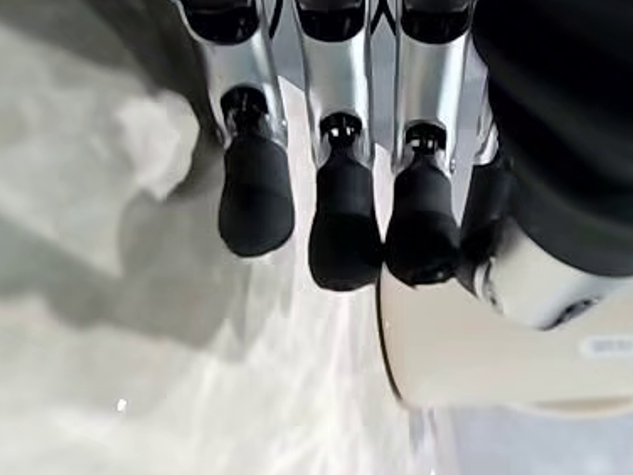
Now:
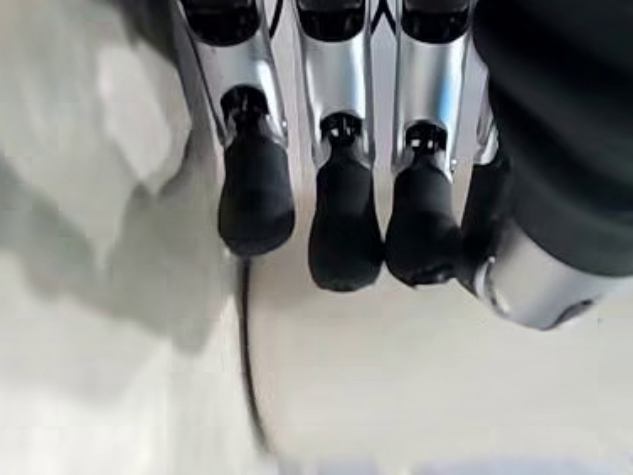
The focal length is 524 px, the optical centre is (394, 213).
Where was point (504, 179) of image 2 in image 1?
on the gripper
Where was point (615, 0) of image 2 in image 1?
on the gripper
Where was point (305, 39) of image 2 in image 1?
on the gripper
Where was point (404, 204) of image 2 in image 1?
on the gripper
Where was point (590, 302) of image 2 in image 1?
on the gripper
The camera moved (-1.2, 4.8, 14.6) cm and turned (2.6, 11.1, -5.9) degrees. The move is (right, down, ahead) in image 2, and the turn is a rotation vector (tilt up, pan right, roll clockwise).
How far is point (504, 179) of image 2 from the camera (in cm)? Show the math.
Match in image 1: it moves with the camera, so can't triangulate
Depth by eye ≈ 11.7 cm
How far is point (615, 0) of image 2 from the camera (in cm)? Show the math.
Match in image 1: it moves with the camera, so can't triangulate
Depth by eye ≈ 4.8 cm
